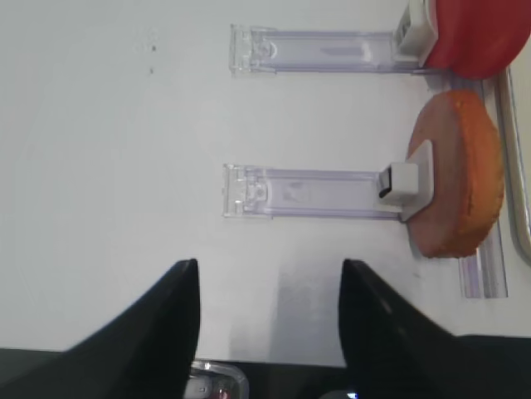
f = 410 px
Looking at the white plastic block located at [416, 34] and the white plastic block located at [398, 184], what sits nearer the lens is the white plastic block located at [398, 184].
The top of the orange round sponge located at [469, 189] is 100 mm above the table.
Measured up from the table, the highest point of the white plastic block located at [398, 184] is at 44 mm.
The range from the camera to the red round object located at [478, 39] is 259 mm.
